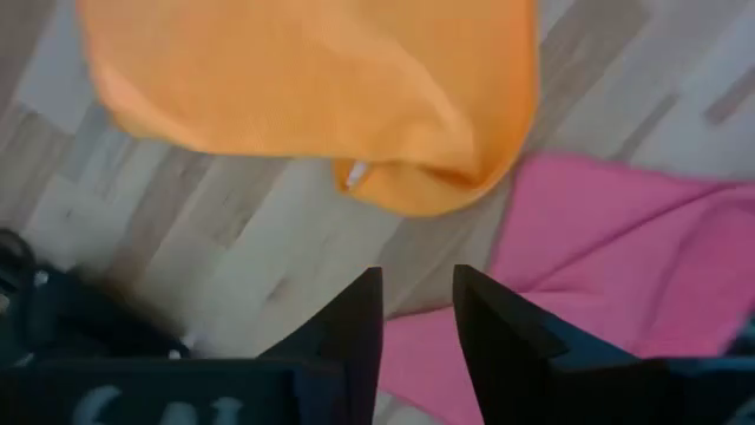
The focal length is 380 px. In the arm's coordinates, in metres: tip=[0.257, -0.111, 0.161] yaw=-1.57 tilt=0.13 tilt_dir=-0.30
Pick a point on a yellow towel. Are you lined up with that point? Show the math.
Yellow towel: at (381, 84)
Where the gripper would land: (387, 191)
Offset right in the image ≈ -0.004 m
Offset up in the image ≈ 0.073 m
Image right, in the arm's axes = (cos(yaw), sin(yaw)) = (cos(-1.57), sin(-1.57)) = (0.001, -1.000)
Image up, in the arm's axes = (-sin(yaw), cos(yaw)) = (1.000, 0.001)
Move = offset right * image right + offset up * image up = -0.004 * (0.001, -1.000) + 0.073 * (1.000, 0.001) = (0.073, 0.004) m
New position = tip + move = (0.257, -0.111) + (0.073, 0.004) = (0.330, -0.107) m
Length of the move = sqrt(0.073^2 + 0.004^2) = 0.073 m
Lined up (within 0.02 m)? 0.073 >= 0.02, so no
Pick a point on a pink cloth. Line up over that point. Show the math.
Pink cloth: at (625, 252)
Where the gripper would land: (387, 191)
Offset right in the image ≈ 0.175 m
Offset up in the image ≈ -0.045 m
Image right, in the arm's axes = (cos(yaw), sin(yaw)) = (cos(-1.57), sin(-1.57)) = (0.001, -1.000)
Image up, in the arm's axes = (-sin(yaw), cos(yaw)) = (1.000, 0.001)
Move = offset right * image right + offset up * image up = 0.175 * (0.001, -1.000) + (-0.045) * (1.000, 0.001) = (-0.045, -0.175) m
New position = tip + move = (0.257, -0.111) + (-0.045, -0.175) = (0.212, -0.286) m
Length of the move = sqrt((-0.045)^2 + (-0.175)^2) = 0.181 m
Already lined up (within 0.02 m)? 0.181 >= 0.02, so no
